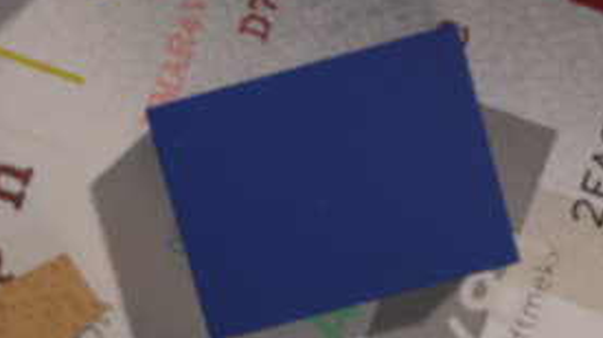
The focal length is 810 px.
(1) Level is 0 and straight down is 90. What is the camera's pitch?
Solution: approx. 81 degrees
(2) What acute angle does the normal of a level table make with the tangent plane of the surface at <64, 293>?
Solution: approx. 0 degrees
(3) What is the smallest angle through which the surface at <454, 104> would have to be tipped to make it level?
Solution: approx. 0 degrees
